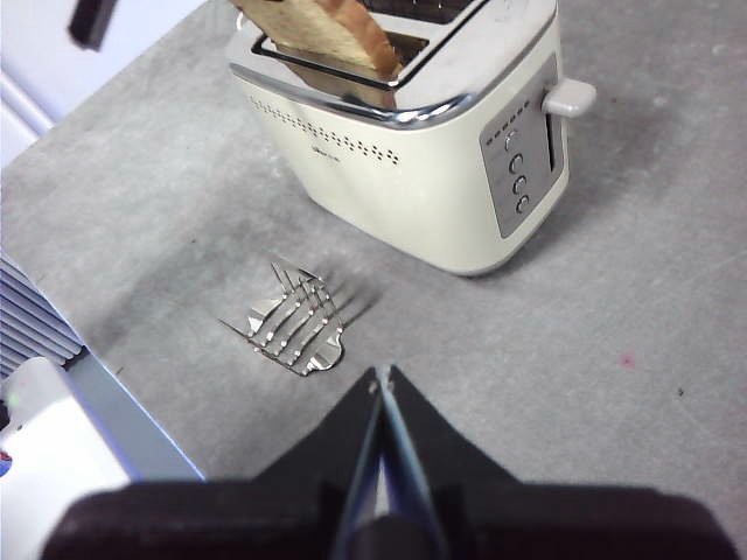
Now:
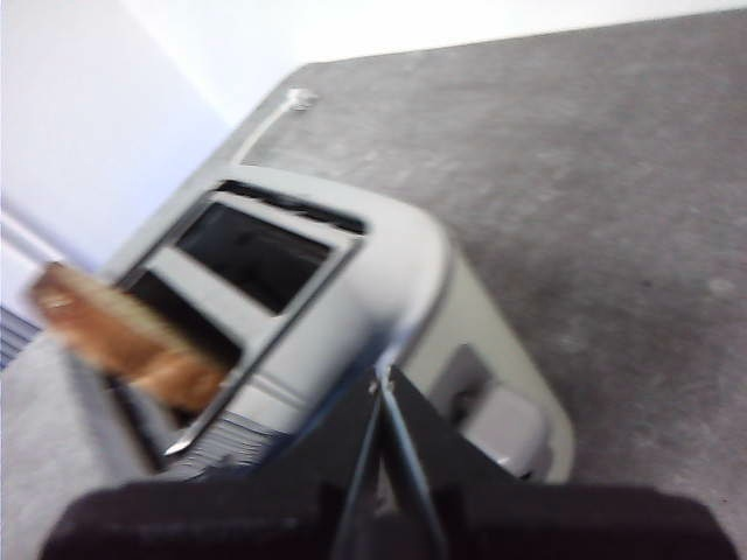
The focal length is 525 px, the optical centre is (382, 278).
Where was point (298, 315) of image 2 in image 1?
[461, 22]
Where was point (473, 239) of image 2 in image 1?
hidden
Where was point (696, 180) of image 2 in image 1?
[651, 41]
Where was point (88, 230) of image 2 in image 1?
[45, 64]
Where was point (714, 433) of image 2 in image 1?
[648, 173]
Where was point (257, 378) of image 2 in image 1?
[441, 50]
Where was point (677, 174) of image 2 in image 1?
[640, 36]
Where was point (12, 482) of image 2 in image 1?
[46, 245]
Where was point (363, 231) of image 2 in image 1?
out of view
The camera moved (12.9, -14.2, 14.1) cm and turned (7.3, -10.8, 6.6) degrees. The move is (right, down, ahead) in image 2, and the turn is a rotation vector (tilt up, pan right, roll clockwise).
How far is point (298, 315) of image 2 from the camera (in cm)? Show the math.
Match in image 1: (461, 22)
Lens distortion: small
Corrected for the turn = (461, 22) rotated by (-7.3, 10.8, -6.6) degrees = (533, 79)
Shift in y = 79 - 315 = -236 px
Pixels from centre = 79 - 278 = -199 px
Depth = (focal length · move down - pixels from centre · move ahead) / shift = (525 · (-14.2) - (-199) · 14.1) / (-236) = (-7455 - (-2805.9)) / (-236) = -4649.1 / (-236) = 19.7 cm
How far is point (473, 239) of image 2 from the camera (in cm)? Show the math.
Match in image 1: hidden, so can't triangulate
Depth by eye ≈ 44.5 cm
